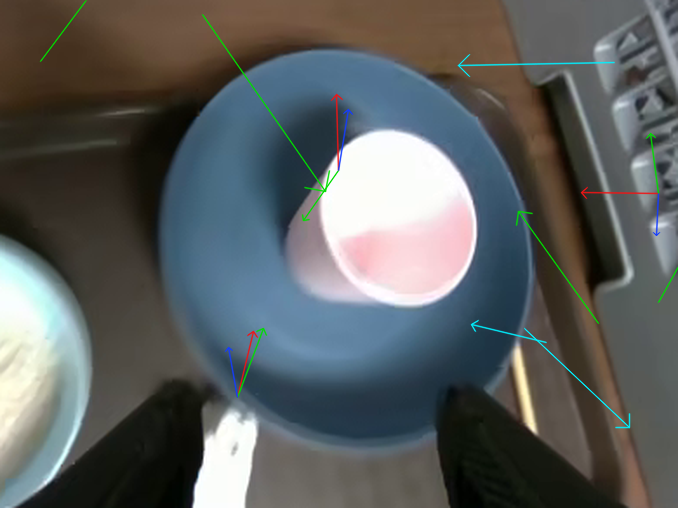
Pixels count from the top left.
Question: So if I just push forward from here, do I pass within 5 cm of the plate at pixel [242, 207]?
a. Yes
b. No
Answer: b

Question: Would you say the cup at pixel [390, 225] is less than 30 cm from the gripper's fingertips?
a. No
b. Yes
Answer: b

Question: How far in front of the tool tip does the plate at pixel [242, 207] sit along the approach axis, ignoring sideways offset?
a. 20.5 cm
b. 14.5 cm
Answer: a

